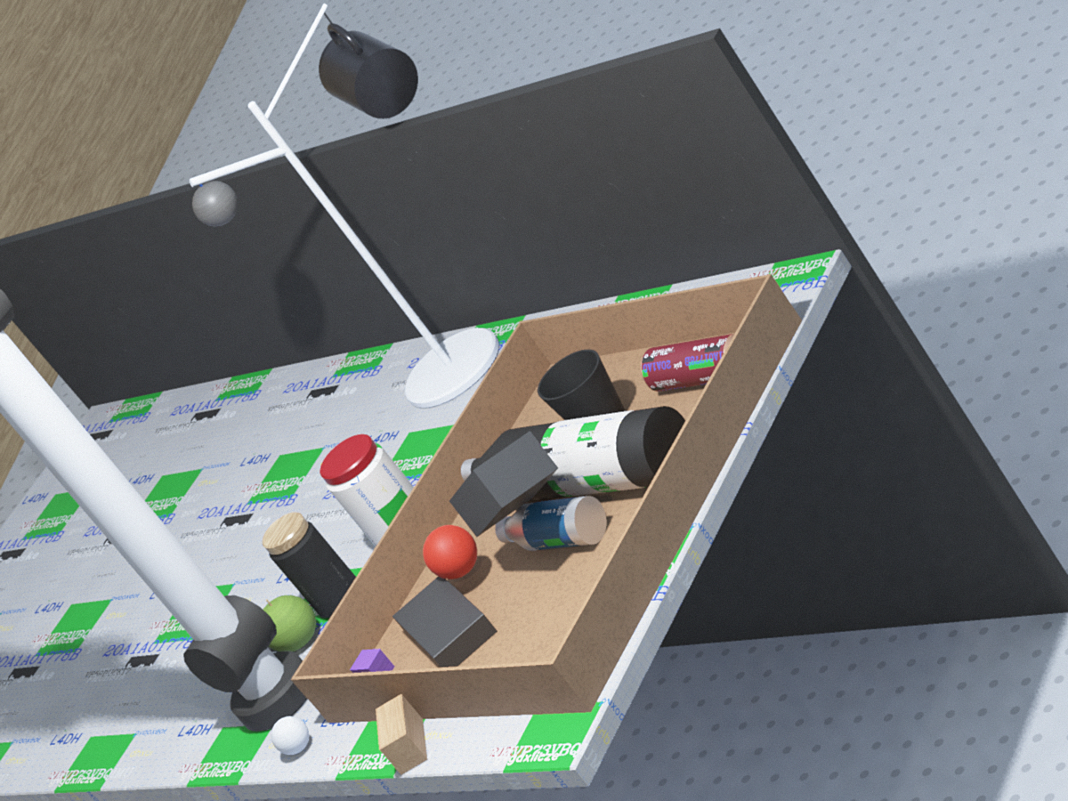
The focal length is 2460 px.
- I want to know how far the ball seen at (214, 203) is from the bottle seen at (597, 450). Use centimetres.
- Approx. 63cm.
- I want to know how far the ball seen at (214, 203) is from the camera. Use centimetres.
- Approx. 306cm.
- What's the distance from my viewpoint to the cup seen at (579, 387), in centimetres?
- Approx. 289cm.
- How far off is point (222, 681) from whoever took this picture, in centimetres?
- Approx. 284cm.
- Which has the larger depth value, the bottle seen at (597, 450) or point (526, 1)?
- Point (526, 1).
- Report the depth difference of point (719, 539) with respect to point (162, 764). Use centimetres.
- Approx. 52cm.
- camera to point (620, 415) distance pls
Use centimetres.
- Approx. 277cm.
